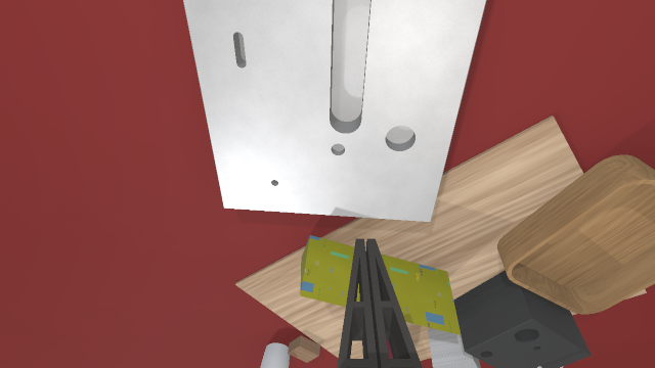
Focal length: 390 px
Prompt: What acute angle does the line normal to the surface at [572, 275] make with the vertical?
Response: approximately 0 degrees

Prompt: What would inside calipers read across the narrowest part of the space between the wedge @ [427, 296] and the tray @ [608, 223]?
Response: approximately 5 cm

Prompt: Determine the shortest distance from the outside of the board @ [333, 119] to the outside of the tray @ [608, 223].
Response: approximately 8 cm

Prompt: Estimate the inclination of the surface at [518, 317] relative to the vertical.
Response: approximately 0 degrees

